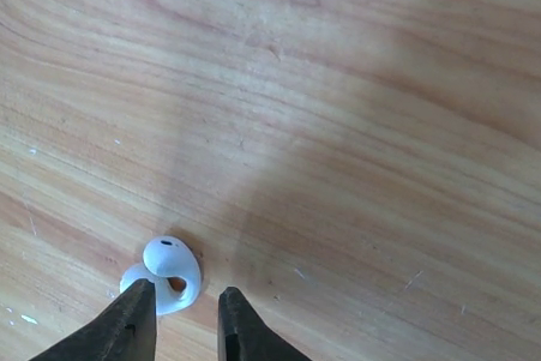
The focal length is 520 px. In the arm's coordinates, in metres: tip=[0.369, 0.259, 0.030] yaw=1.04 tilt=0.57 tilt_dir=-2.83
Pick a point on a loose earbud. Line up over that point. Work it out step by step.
Loose earbud: pixel (166, 272)
Going straight down, the gripper lands at: (199, 275)
Gap right in the image ≈ -0.009 m
Gap up in the image ≈ 0.000 m
Image right, in the arm's axes = (cos(yaw), sin(yaw)) = (cos(1.04), sin(1.04)) = (0.506, 0.862)
Image up, in the arm's axes = (-sin(yaw), cos(yaw)) = (-0.862, 0.506)
Move = gap right × image right + gap up × image up = -0.009 × (0.506, 0.862) + 0.000 × (-0.862, 0.506) = (-0.005, -0.008) m
New position = tip + move = (0.369, 0.259) + (-0.005, -0.008) = (0.364, 0.251) m
Length of the move = √((-0.005)² + (-0.008)²) = 0.009 m
Lined up to begin with (within 0.02 m)? 0.009 < 0.02, so yes
